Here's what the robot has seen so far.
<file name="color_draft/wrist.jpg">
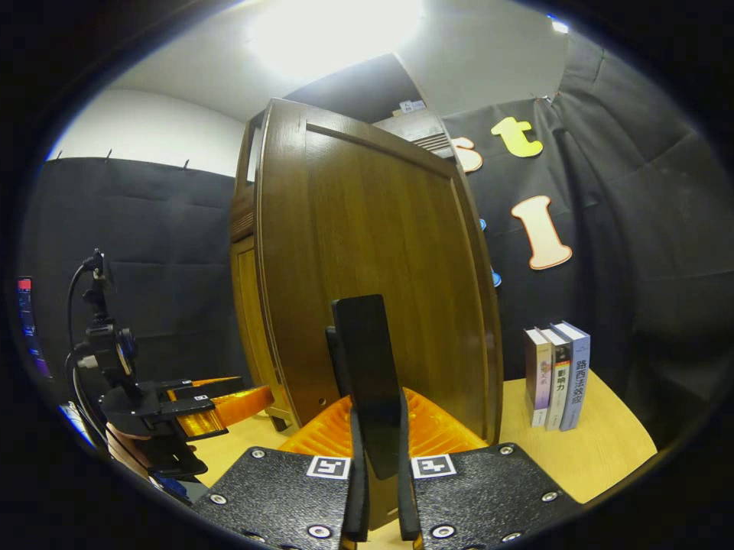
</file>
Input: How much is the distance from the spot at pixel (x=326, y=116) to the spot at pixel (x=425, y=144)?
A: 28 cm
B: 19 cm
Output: B: 19 cm
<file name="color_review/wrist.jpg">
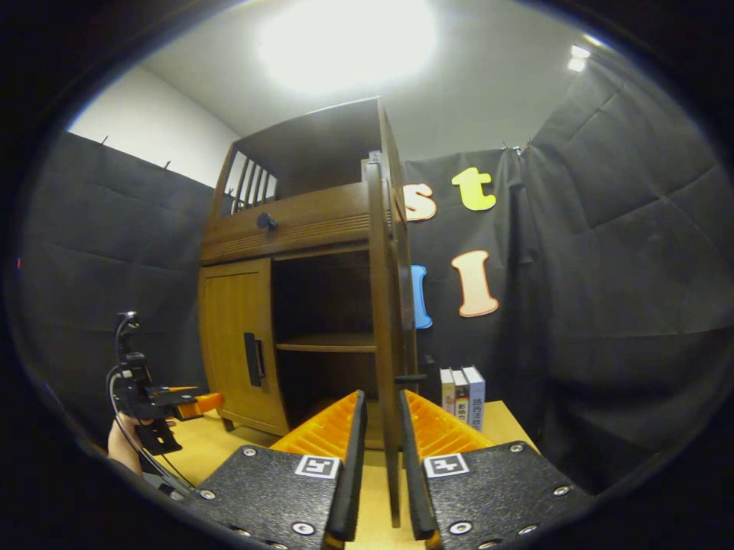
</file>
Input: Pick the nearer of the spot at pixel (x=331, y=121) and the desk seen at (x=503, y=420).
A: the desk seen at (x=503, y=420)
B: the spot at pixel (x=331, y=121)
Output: A: the desk seen at (x=503, y=420)
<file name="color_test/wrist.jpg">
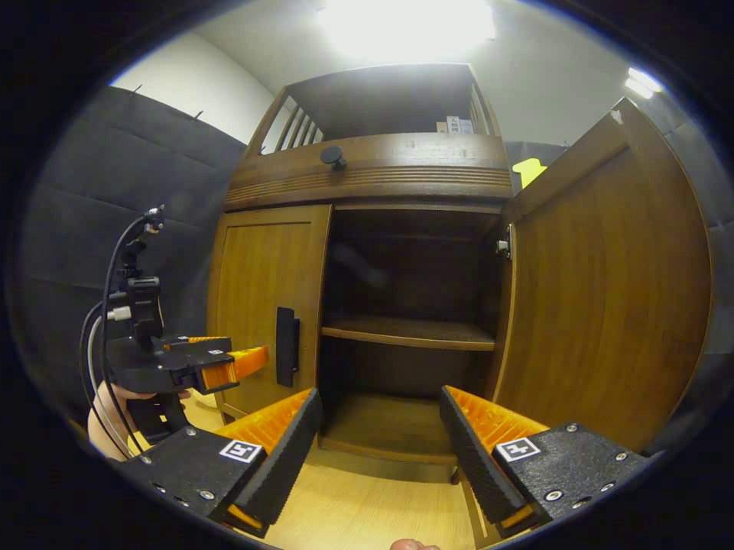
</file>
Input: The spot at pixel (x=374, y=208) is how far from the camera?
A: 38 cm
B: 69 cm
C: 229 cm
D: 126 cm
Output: A: 38 cm
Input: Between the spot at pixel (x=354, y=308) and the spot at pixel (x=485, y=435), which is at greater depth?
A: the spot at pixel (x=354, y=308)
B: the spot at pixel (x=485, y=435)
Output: A: the spot at pixel (x=354, y=308)
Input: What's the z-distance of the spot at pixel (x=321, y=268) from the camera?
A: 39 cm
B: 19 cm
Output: A: 39 cm
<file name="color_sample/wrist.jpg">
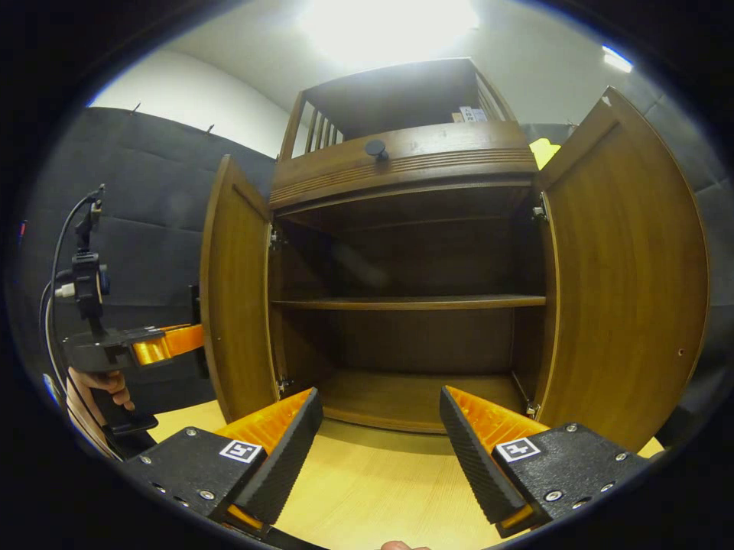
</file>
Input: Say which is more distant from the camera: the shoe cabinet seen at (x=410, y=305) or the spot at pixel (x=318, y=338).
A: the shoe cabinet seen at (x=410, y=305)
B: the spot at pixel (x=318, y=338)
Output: B: the spot at pixel (x=318, y=338)
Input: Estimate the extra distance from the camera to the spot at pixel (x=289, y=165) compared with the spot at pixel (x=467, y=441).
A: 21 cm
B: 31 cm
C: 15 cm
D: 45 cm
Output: D: 45 cm
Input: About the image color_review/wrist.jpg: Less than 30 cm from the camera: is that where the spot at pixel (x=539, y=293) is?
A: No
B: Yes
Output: A: No
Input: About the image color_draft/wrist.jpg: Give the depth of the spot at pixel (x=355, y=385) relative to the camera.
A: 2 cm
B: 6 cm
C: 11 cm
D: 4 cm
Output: C: 11 cm
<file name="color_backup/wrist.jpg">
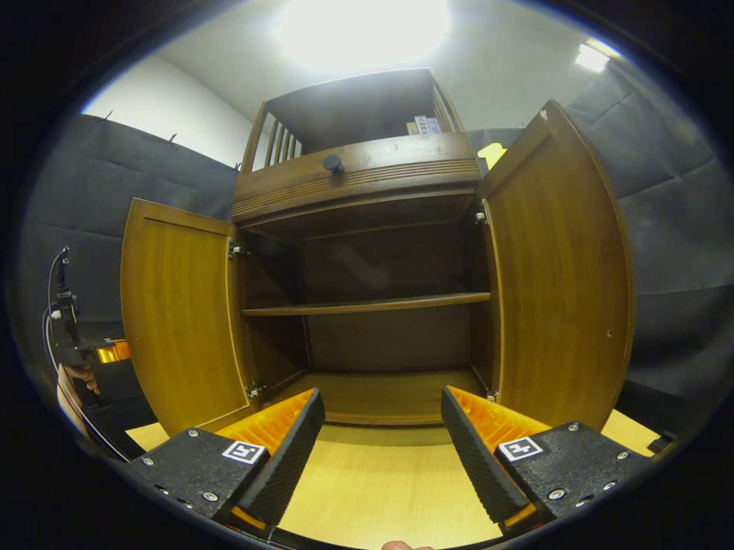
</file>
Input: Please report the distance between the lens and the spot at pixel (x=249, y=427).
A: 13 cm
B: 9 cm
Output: B: 9 cm
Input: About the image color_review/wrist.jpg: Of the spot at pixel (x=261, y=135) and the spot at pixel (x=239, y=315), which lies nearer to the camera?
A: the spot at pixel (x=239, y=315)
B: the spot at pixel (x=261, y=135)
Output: A: the spot at pixel (x=239, y=315)
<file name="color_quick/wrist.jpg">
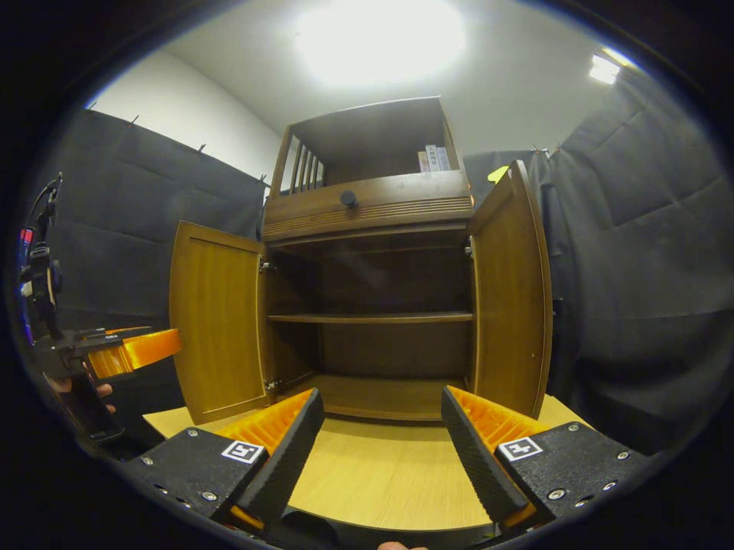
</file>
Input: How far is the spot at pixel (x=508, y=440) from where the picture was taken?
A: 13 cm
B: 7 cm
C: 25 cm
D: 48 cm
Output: B: 7 cm
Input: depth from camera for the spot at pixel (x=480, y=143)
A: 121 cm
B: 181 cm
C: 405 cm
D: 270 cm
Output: A: 121 cm
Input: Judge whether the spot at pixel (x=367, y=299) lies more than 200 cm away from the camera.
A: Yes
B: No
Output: B: No
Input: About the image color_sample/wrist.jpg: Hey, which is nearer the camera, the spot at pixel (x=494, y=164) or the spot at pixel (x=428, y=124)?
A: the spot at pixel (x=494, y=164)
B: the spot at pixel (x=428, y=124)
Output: A: the spot at pixel (x=494, y=164)
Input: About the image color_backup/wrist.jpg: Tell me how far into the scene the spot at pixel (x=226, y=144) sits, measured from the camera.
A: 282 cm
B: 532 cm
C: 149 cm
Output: C: 149 cm
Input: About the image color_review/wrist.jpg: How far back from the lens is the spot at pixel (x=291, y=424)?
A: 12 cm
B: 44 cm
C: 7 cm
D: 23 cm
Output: B: 44 cm
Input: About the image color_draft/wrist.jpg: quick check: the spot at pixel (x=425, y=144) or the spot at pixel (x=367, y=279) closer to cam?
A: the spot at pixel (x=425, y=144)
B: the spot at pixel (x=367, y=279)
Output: B: the spot at pixel (x=367, y=279)
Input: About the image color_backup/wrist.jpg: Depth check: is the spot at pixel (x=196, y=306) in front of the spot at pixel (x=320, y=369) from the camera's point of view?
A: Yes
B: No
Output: A: Yes
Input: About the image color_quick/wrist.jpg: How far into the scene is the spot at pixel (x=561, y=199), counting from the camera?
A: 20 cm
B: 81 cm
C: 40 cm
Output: B: 81 cm
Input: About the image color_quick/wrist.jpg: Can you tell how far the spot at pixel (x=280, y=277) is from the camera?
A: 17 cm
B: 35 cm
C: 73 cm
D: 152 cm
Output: C: 73 cm
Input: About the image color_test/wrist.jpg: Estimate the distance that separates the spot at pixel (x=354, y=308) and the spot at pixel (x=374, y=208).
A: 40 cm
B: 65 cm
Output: A: 40 cm
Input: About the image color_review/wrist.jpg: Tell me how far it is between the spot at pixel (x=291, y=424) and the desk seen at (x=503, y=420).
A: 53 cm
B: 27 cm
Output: A: 53 cm
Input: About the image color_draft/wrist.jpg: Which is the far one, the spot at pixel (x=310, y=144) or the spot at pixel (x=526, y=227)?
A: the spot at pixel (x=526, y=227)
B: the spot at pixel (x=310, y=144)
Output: A: the spot at pixel (x=526, y=227)
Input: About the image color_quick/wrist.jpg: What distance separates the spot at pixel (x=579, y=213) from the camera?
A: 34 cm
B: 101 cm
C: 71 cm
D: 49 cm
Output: C: 71 cm
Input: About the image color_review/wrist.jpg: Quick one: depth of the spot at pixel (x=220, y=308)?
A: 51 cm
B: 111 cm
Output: A: 51 cm
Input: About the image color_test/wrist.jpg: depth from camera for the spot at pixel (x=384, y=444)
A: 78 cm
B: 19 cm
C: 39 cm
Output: C: 39 cm
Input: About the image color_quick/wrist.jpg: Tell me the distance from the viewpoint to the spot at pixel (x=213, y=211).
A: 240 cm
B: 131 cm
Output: B: 131 cm
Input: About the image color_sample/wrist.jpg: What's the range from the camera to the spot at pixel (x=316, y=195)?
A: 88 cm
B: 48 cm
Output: B: 48 cm
